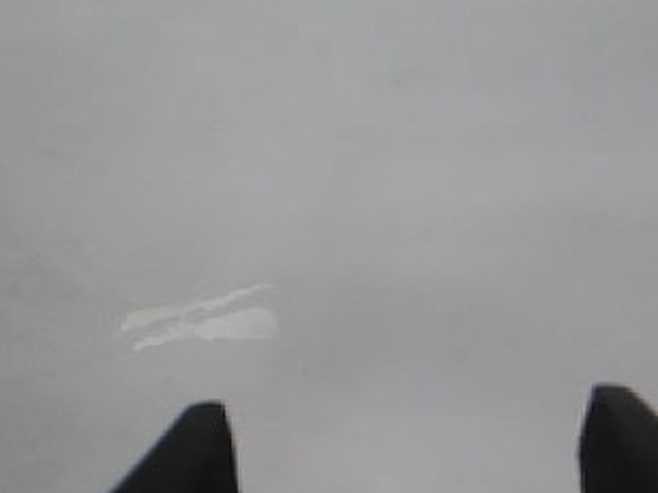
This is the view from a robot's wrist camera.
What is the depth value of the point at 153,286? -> 13 inches.
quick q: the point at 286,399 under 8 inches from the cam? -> No.
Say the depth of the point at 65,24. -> 13 inches.
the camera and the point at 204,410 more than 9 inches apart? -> No.
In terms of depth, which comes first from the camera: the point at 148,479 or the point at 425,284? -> The point at 148,479.
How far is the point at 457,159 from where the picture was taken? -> 11 inches.
